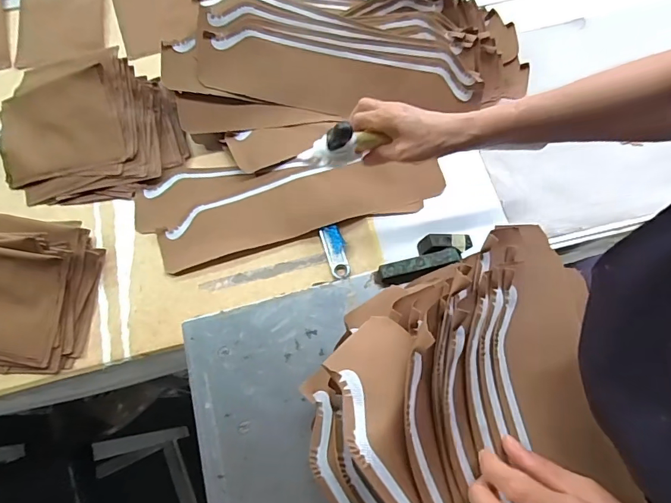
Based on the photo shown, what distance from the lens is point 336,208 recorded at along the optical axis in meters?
0.61

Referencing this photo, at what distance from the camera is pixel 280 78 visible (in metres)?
0.65

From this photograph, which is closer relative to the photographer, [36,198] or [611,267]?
[611,267]

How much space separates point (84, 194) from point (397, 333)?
52.3 centimetres

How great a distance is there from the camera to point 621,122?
0.40 m

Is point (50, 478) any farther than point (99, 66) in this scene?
Yes

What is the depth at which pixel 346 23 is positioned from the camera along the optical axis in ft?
2.12

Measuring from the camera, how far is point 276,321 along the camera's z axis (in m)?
0.45

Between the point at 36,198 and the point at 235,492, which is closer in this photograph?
the point at 235,492

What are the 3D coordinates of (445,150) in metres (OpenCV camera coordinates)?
(0.112, -0.103, 0.445)

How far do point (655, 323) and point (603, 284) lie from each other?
0.127ft

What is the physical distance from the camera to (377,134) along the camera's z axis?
484mm

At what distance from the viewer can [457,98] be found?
0.65 m

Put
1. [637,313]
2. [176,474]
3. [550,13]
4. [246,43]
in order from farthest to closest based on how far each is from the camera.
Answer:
1. [176,474]
2. [550,13]
3. [246,43]
4. [637,313]

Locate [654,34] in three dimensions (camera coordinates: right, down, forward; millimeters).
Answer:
(561, -382, 765)

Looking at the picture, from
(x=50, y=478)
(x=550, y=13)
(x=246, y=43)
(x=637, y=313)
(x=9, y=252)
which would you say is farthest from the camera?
(x=50, y=478)

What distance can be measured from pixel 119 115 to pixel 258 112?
0.20 m

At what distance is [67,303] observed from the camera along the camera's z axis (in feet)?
1.85

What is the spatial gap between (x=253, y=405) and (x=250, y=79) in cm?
45.6

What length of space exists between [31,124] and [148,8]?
0.30m

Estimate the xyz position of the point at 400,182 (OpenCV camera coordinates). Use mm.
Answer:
(93, -99, 625)

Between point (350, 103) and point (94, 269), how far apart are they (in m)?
0.43

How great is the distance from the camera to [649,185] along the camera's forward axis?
1.988 ft
